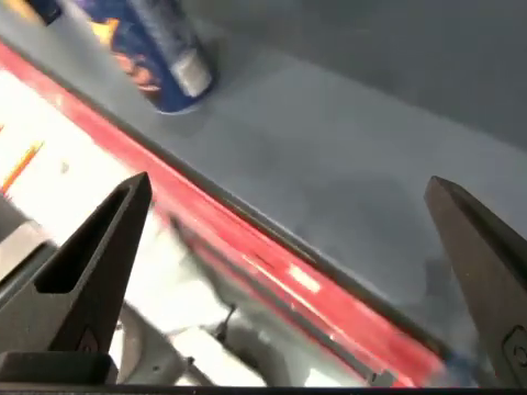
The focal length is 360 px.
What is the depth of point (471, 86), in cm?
27.8
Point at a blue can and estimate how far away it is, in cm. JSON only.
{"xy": [143, 29], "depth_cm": 24.9}
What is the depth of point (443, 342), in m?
0.214
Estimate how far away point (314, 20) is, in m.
0.344
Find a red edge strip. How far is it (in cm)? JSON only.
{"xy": [384, 349], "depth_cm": 23.9}
